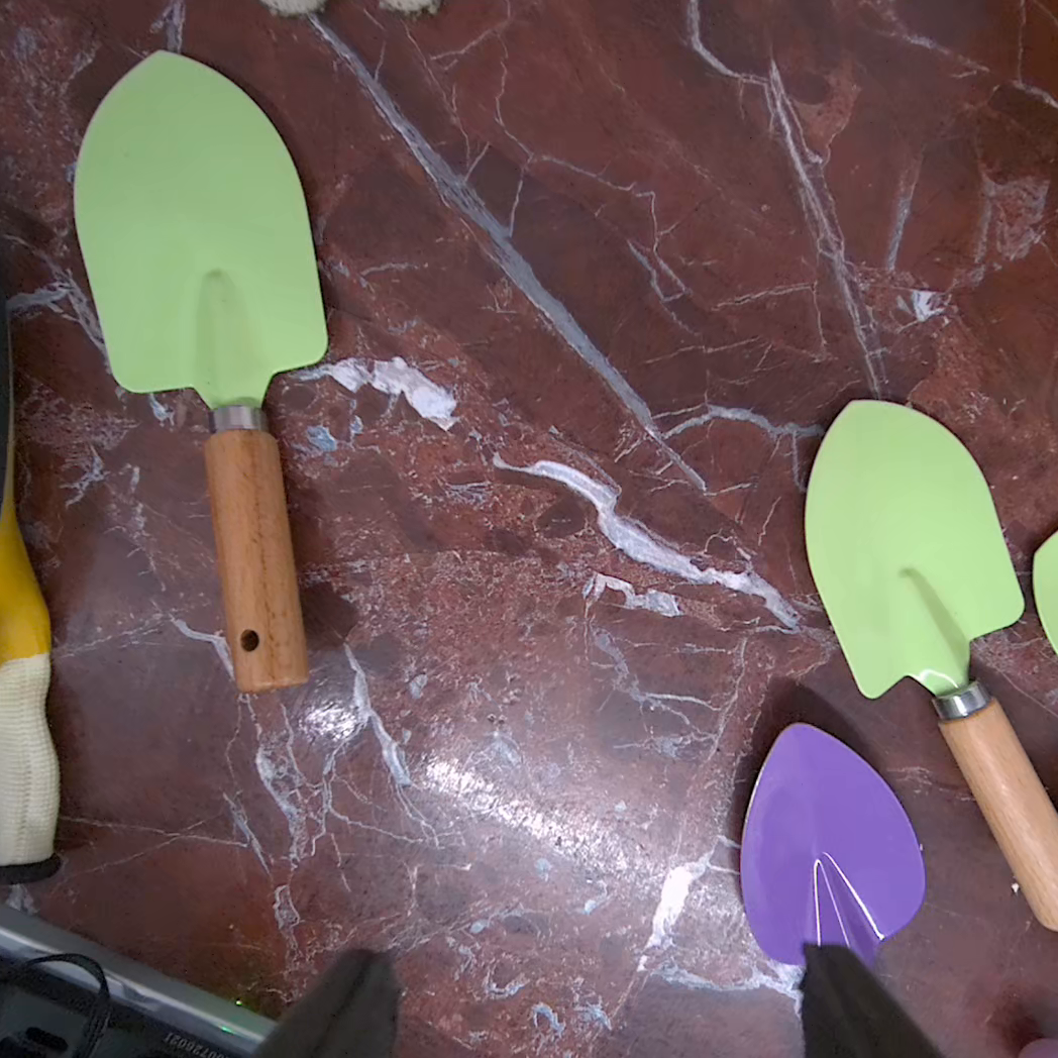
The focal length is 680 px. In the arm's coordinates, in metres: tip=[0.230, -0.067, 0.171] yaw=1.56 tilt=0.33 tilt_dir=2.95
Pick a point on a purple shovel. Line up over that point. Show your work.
Purple shovel: at (834, 845)
Spot straight below the gripper: (566, 675)
Error right in the image: about 0.103 m
Error up in the image: about -0.062 m
Image right, in the arm's axes = (cos(yaw), sin(yaw)) = (cos(1.56), sin(1.56)) = (0.011, 1.000)
Image up, in the arm's axes = (-sin(yaw), cos(yaw)) = (-1.000, 0.011)
Move = error right * image right + error up * image up = 0.103 * (0.011, 1.000) + (-0.062) * (-1.000, 0.011) = (0.063, 0.102) m
New position = tip + move = (0.230, -0.067) + (0.063, 0.102) = (0.293, 0.035) m
Length of the move = sqrt(0.063^2 + 0.102^2) = 0.120 m
Lined up before moving (within 0.02 m)? 0.120 >= 0.02, so no
